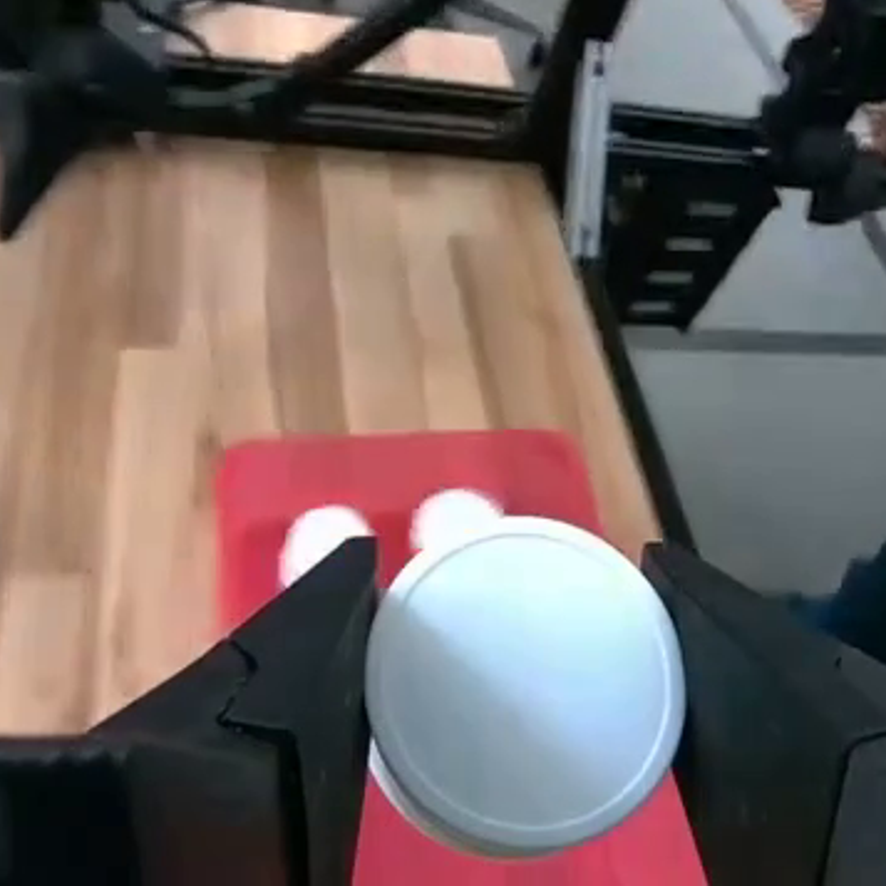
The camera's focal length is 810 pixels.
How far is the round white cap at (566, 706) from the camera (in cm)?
8.7
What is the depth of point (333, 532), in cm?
36.4
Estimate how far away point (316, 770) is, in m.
0.071
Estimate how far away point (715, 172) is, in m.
0.692
